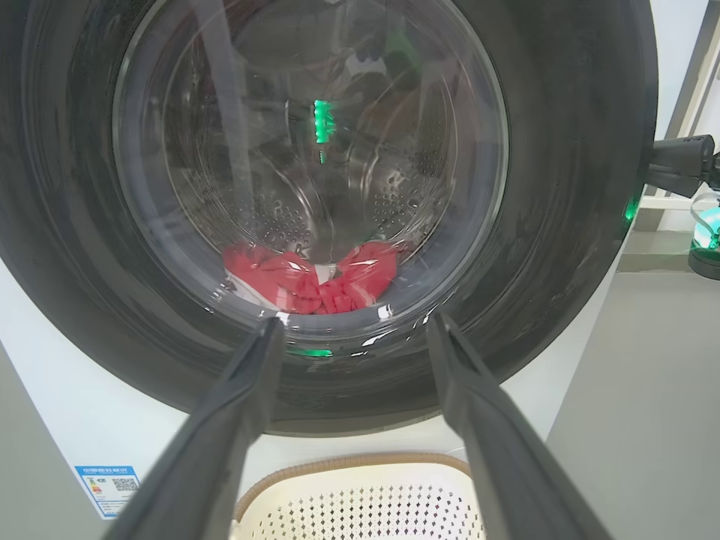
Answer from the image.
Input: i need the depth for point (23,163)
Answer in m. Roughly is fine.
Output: 0.25 meters.
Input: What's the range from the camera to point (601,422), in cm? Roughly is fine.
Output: 65 centimeters.
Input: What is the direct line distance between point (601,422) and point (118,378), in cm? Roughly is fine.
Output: 77 centimeters.
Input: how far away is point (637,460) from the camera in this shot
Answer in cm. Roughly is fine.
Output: 58 centimeters.
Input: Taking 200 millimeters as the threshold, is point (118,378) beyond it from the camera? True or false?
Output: True.
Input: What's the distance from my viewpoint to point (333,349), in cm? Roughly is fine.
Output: 35 centimeters.
